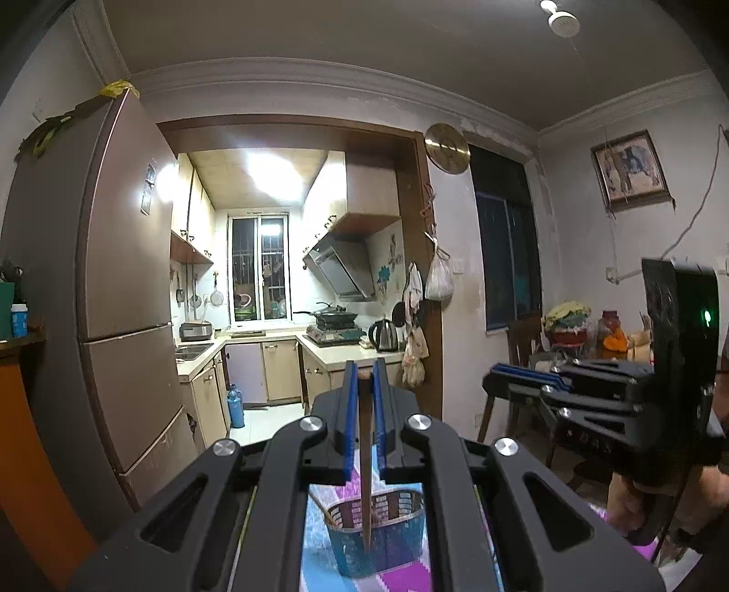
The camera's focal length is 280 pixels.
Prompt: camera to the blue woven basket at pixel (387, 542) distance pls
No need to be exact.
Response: The depth is 11 in.

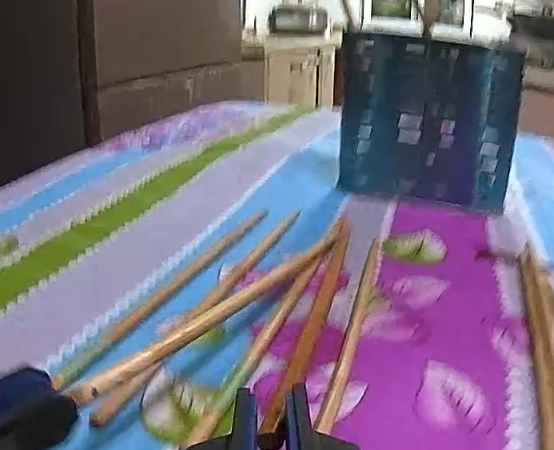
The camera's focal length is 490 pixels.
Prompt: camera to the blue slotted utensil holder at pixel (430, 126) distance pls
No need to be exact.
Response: The depth is 14 in.

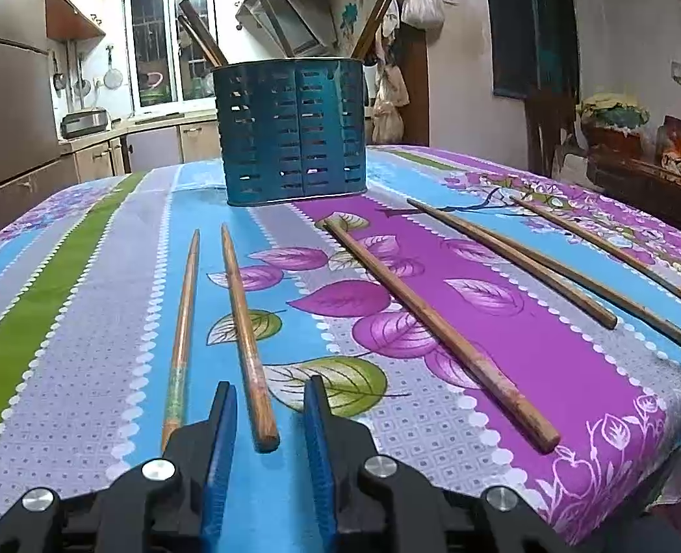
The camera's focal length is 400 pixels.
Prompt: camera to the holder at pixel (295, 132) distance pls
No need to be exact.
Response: The depth is 14 in.

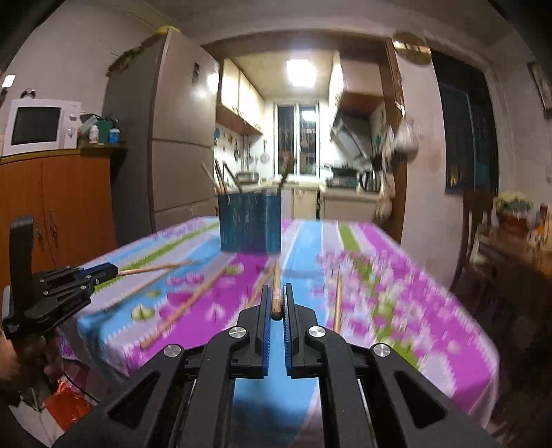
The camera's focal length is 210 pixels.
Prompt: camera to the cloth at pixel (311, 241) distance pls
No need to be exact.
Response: The depth is 22 in.

